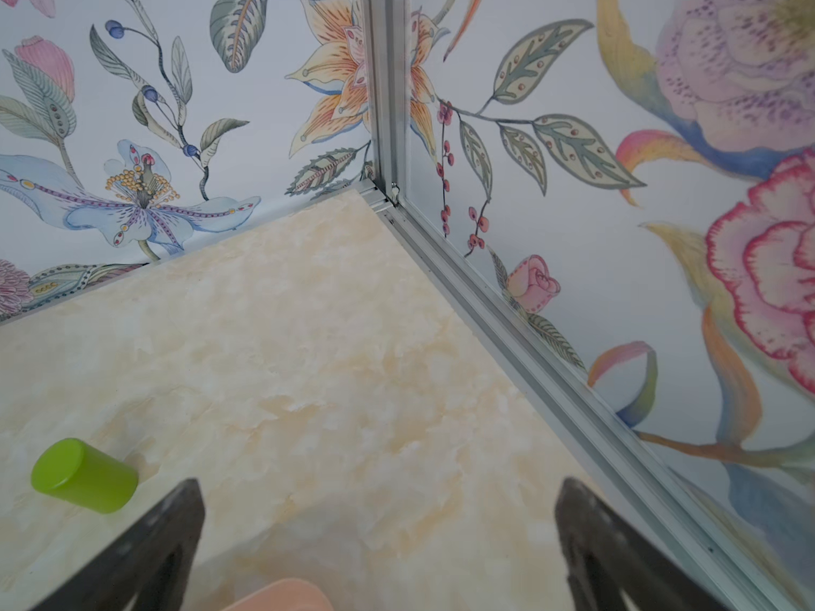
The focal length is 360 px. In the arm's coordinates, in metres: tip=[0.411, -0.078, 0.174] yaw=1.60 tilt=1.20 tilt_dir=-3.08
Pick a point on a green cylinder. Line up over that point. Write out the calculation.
Green cylinder: pixel (84, 475)
Where the gripper would land: (400, 584)
Error right in the image ~ -0.189 m
Error up in the image ~ 0.045 m
Image right, in the arm's axes = (cos(yaw), sin(yaw)) = (cos(1.60), sin(1.60)) = (-0.029, 1.000)
Image up, in the arm's axes = (-sin(yaw), cos(yaw)) = (-1.000, -0.029)
Move = error right * image right + error up * image up = -0.189 * (-0.029, 1.000) + 0.045 * (-1.000, -0.029) = (-0.040, -0.190) m
Target = tip + move = (0.411, -0.078) + (-0.040, -0.190) = (0.371, -0.268) m
Length of the move = sqrt((-0.040)**2 + (-0.190)**2) = 0.194 m
Lined up before the move (within 0.02 m)? 0.194 >= 0.02, so no
